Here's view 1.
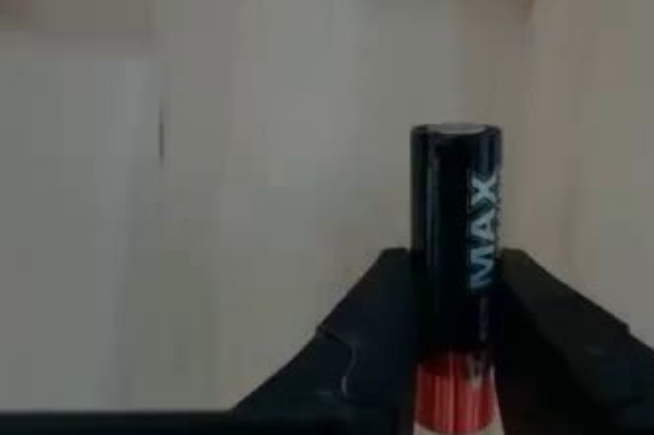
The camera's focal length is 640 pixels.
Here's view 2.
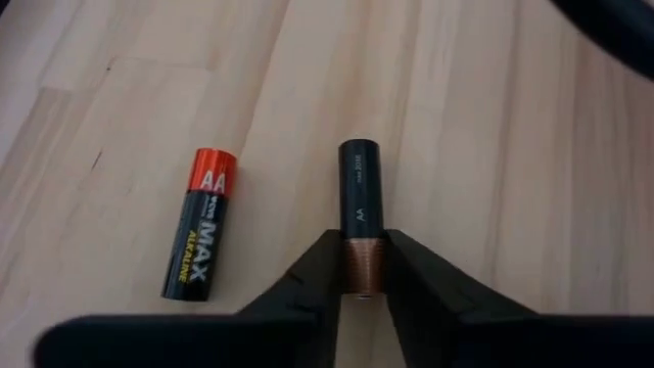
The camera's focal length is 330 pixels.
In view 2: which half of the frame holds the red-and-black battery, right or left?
Left
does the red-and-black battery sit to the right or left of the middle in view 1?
Right
